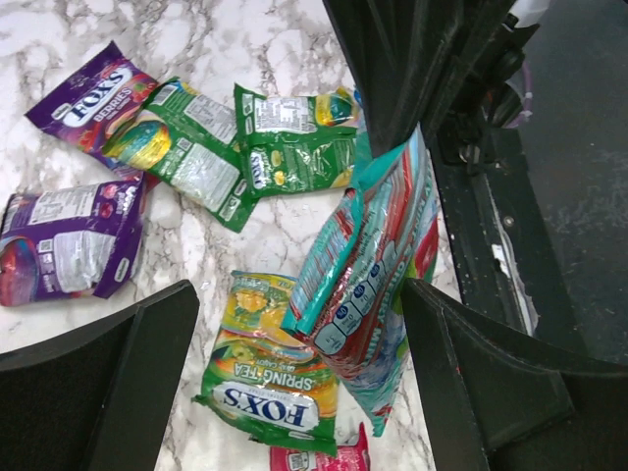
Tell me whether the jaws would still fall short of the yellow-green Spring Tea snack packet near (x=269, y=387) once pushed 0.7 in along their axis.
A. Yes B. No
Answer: A. Yes
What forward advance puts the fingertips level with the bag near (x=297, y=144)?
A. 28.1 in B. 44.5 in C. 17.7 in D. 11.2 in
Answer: D. 11.2 in
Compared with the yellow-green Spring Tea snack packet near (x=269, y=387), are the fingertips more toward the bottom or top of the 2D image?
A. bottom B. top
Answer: B. top
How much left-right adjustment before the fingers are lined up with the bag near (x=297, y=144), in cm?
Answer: Left: 1.3 cm.
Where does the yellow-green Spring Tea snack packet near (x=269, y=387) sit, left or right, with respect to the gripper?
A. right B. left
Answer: B. left
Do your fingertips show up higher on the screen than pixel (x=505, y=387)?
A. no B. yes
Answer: B. yes
